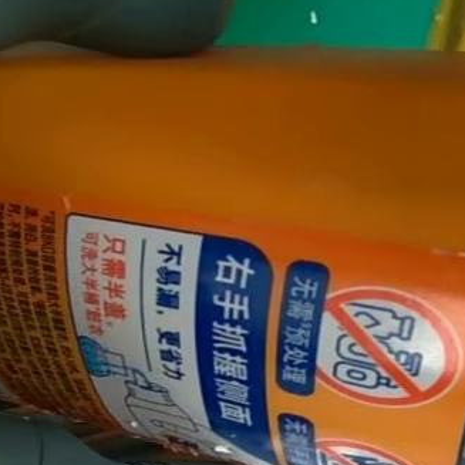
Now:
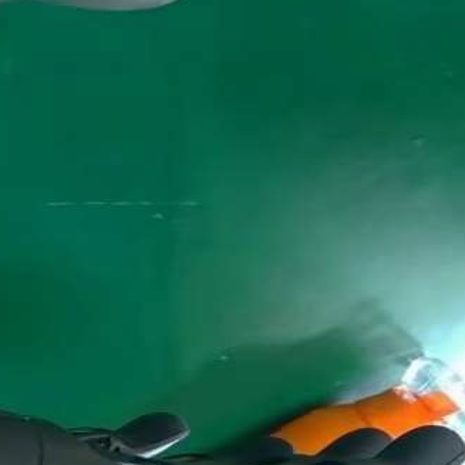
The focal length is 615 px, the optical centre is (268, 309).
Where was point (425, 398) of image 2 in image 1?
out of view
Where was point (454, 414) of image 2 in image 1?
out of view
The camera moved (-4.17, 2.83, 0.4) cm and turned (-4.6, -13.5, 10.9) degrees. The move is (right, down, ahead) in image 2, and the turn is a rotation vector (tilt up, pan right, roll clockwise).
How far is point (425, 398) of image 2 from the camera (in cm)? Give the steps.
Match in image 1: out of view, so can't triangulate
Estimated depth ≈ 32.0 cm
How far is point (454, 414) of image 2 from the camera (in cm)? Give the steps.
Match in image 1: out of view, so can't triangulate
Estimated depth ≈ 32.6 cm
